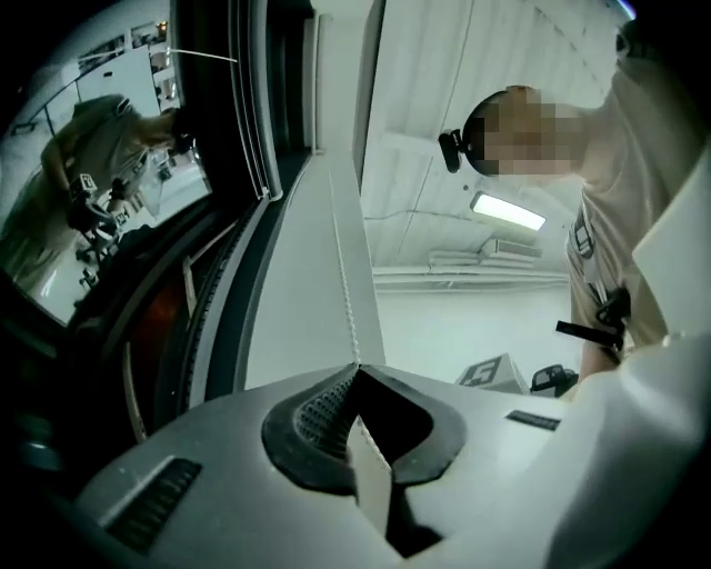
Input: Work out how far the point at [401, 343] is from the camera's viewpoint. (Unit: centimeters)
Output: 190.1 cm from the camera.
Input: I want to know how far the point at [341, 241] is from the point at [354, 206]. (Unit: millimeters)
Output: Approximately 190 mm.
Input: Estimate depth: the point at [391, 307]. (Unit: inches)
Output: 83.2 in.
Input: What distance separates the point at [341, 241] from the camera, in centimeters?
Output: About 43.2 cm from the camera.
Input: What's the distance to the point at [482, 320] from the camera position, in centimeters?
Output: That's 206.9 cm.
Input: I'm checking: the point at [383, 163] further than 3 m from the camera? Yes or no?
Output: No.
